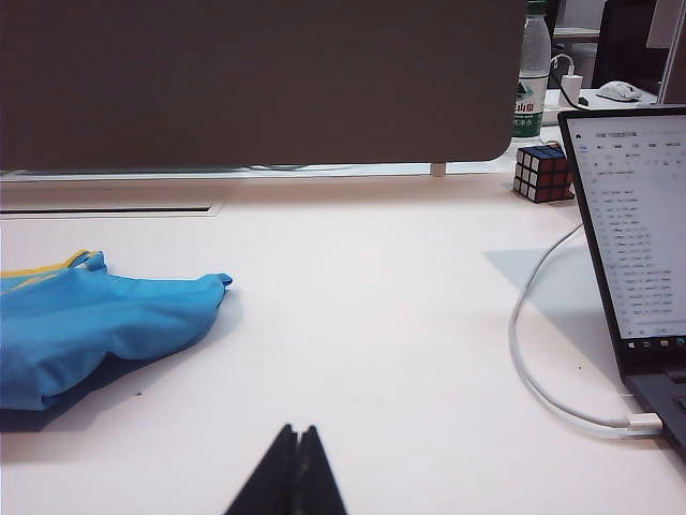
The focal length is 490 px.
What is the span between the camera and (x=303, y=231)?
0.58m

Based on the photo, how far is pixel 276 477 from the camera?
82mm

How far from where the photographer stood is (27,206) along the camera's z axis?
67.5 cm

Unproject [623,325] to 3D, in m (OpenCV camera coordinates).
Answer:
(0.190, 0.048, 0.340)

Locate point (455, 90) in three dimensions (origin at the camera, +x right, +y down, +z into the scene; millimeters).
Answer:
(145, -226, 669)

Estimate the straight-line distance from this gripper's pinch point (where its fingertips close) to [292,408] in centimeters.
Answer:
24.2

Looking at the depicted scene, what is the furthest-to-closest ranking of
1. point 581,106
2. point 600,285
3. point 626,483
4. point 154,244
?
point 581,106 > point 154,244 > point 600,285 > point 626,483

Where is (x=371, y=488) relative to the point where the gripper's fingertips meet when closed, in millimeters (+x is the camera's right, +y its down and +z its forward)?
(21, 92, 176)

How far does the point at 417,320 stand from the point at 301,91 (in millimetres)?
394

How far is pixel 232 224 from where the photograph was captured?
2.000 feet

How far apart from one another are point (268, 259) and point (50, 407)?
0.801 ft

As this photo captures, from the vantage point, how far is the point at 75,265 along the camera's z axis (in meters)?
0.49

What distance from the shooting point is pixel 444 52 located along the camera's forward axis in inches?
25.28

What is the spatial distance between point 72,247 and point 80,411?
288mm

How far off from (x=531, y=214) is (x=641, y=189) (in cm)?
25.6

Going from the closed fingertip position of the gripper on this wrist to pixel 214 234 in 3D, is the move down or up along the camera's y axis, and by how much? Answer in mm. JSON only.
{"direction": "up", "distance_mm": 63}

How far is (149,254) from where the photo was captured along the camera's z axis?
536 mm

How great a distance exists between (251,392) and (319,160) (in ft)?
1.46

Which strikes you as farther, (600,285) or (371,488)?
(600,285)

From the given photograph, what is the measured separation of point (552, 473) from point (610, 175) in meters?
0.22

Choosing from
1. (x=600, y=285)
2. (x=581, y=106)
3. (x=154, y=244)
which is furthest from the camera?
(x=581, y=106)

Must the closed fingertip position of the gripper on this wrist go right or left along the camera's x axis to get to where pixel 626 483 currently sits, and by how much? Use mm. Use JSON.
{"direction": "right", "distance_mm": 163}

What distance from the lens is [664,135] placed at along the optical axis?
374 millimetres

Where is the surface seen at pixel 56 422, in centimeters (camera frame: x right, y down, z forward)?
(-19.2, 10.9, 32.0)

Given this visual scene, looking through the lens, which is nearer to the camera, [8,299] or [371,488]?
[371,488]

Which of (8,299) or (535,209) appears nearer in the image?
(8,299)

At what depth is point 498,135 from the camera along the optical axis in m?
0.70
